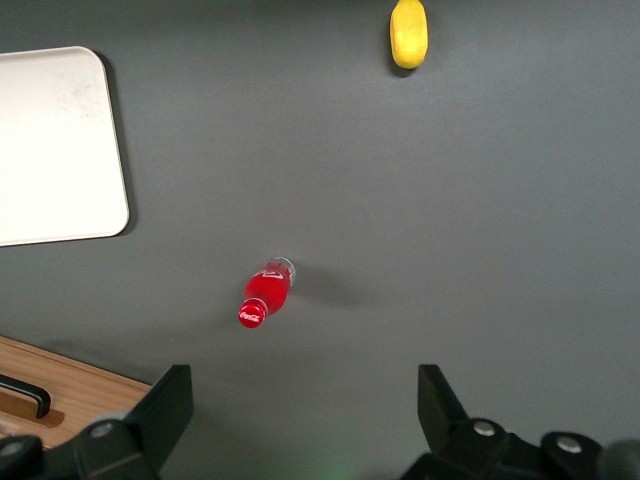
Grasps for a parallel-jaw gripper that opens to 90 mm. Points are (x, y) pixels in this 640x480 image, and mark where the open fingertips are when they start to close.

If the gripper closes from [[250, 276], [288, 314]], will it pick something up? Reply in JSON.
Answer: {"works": false, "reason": "slips"}

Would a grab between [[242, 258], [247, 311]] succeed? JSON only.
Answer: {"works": false, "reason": "finger_hits_object"}

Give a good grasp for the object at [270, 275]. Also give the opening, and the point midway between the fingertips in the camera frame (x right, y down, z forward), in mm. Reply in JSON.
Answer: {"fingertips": [[239, 299], [266, 324]], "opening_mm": 42, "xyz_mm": [-82, 82, 444]}

